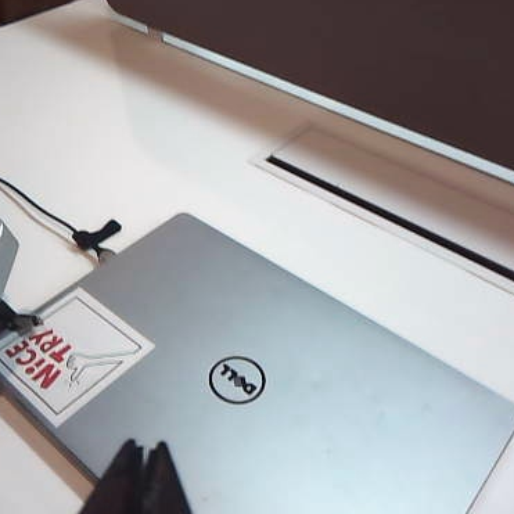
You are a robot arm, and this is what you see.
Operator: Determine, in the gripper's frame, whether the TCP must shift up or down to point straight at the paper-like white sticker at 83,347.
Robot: down
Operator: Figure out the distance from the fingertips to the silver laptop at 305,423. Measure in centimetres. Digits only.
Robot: 34.9
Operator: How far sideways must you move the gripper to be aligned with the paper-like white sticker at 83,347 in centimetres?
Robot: left by 8.9
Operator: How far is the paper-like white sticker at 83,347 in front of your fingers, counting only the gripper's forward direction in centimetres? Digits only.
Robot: 28.8
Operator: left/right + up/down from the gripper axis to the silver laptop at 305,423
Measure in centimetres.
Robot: right by 7.0, then down by 25.3
